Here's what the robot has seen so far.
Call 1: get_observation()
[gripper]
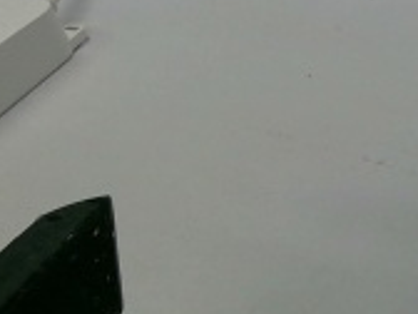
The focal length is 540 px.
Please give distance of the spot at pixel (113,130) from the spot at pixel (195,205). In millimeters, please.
Best guess: 70 mm.
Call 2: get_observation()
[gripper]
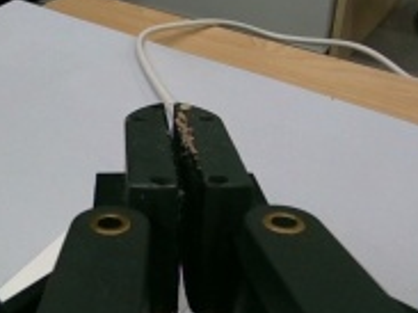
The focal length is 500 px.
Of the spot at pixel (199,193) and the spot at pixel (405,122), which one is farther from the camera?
Probably the spot at pixel (405,122).
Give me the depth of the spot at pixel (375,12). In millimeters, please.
Close to 1562 mm.
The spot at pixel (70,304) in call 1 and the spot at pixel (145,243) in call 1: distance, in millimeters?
Approximately 124 mm.
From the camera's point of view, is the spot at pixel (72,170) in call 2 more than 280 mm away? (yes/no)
Yes.
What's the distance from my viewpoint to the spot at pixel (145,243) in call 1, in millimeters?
205 mm from the camera.
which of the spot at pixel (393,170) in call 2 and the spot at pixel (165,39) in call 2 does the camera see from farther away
Probably the spot at pixel (165,39) in call 2.
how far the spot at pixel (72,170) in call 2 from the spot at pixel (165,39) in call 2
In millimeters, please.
Estimated: 229 mm.
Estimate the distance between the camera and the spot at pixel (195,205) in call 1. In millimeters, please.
I'd estimate 213 mm.
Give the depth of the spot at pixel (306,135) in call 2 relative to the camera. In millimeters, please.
Maybe 393 mm.
